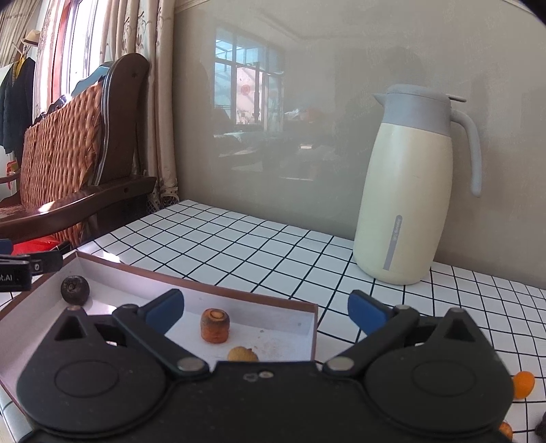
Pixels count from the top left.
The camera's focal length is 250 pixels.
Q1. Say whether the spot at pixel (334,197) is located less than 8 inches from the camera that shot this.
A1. no

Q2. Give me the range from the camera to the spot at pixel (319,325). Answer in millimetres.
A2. about 262 millimetres

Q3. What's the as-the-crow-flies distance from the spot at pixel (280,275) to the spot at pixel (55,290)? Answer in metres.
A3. about 0.313 metres

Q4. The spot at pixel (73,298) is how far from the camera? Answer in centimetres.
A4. about 23.9 centimetres

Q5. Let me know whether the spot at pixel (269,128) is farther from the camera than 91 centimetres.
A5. no

